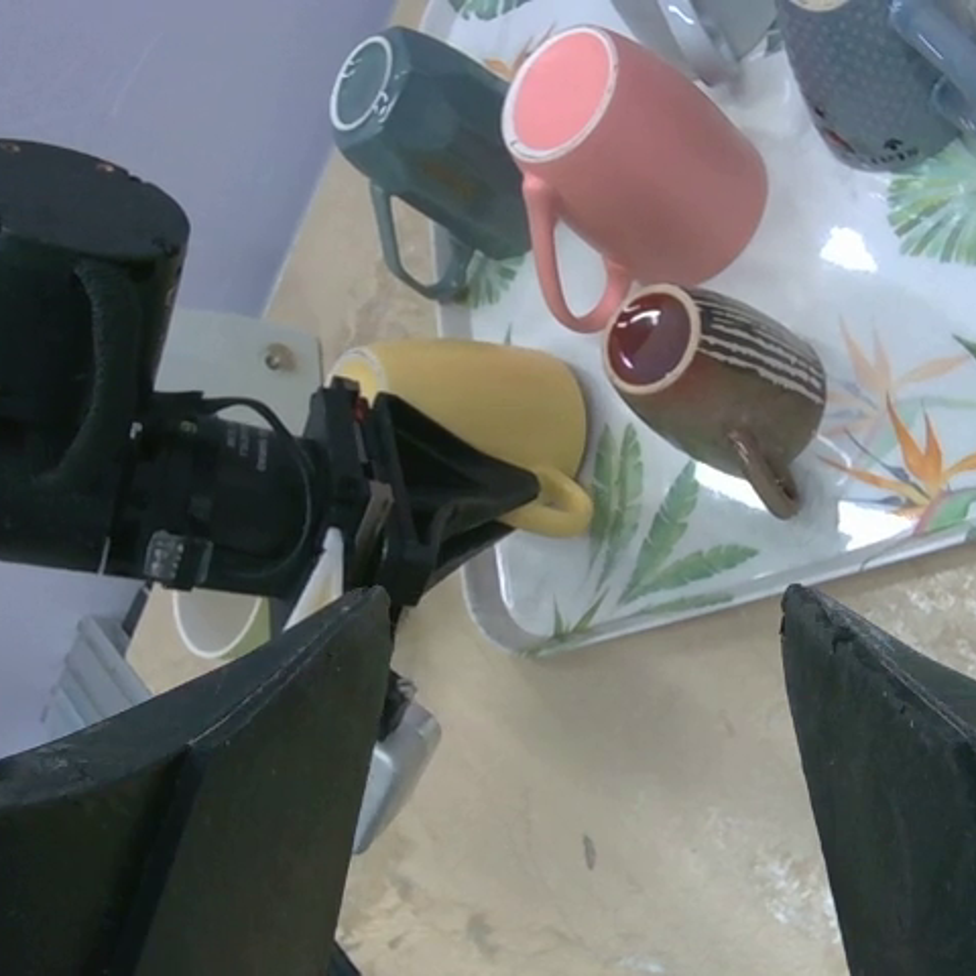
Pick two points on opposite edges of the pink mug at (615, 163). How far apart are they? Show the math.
Actual span ~ 9.2 cm
Opposite edges: (528, 204), (723, 114)
Apparent span = sqrt((723 - 528)**2 + (204 - 114)**2) = 215 px
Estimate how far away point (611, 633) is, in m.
0.40
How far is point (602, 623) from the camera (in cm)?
41.2
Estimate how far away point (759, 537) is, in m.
0.37
